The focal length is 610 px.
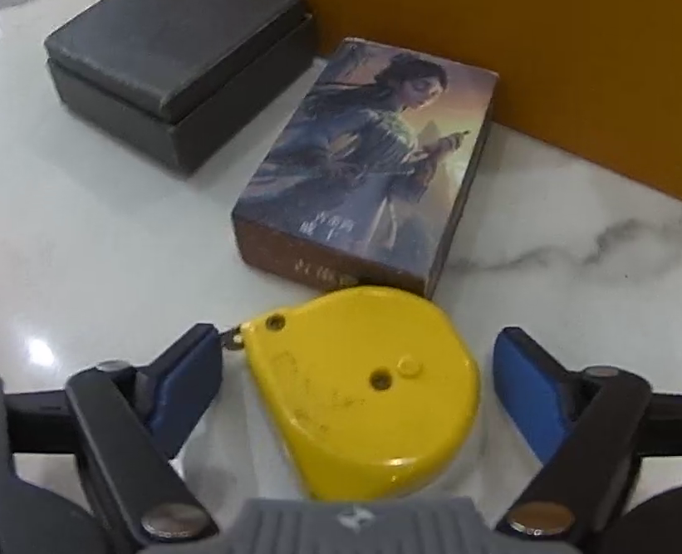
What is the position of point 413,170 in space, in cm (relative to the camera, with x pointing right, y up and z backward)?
(2.0, 2.9, -17.1)

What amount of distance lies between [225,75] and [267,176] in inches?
1.76

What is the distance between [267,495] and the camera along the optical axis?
14.6 centimetres

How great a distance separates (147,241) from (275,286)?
0.04 m

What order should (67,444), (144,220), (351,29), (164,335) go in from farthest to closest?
(351,29) → (144,220) → (164,335) → (67,444)

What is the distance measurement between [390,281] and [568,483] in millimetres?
95

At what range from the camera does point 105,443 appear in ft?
0.25

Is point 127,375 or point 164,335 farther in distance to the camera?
point 164,335

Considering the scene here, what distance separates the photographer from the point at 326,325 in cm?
15.0

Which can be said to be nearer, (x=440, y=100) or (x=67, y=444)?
(x=67, y=444)

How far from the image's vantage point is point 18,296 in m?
0.18

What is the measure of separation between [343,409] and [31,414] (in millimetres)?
71

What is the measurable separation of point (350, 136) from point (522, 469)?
0.10m

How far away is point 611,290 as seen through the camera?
0.18m

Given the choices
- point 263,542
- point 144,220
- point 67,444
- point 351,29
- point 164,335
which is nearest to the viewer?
point 263,542

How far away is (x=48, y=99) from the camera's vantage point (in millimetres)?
226

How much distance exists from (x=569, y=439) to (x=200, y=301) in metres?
0.12

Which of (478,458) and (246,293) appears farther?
(246,293)

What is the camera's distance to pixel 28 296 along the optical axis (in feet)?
0.58

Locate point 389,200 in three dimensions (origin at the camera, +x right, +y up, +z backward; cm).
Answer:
(1.3, 2.0, -16.6)

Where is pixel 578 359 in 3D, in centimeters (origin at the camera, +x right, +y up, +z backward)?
(6.6, -2.4, -16.4)

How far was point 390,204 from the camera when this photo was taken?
165 millimetres

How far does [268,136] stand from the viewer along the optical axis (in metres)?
0.21
